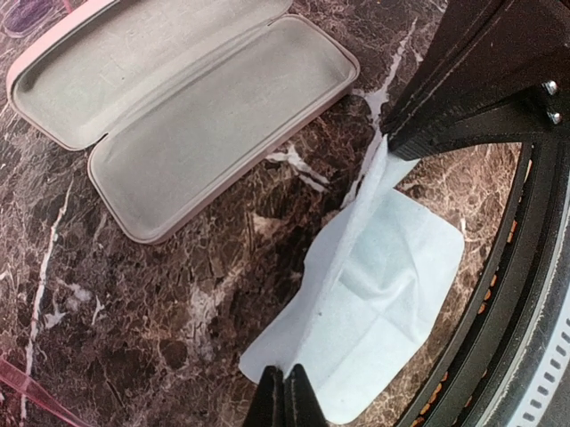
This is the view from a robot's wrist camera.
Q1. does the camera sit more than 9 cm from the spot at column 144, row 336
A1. yes

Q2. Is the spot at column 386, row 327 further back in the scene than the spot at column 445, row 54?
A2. yes

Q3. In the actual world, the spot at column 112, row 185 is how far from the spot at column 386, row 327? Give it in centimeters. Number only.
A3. 16.8

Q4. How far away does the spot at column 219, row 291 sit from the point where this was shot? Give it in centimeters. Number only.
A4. 15.2

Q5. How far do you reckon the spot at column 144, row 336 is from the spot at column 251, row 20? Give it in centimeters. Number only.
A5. 19.4

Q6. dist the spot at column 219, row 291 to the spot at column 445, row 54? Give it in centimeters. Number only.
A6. 14.2

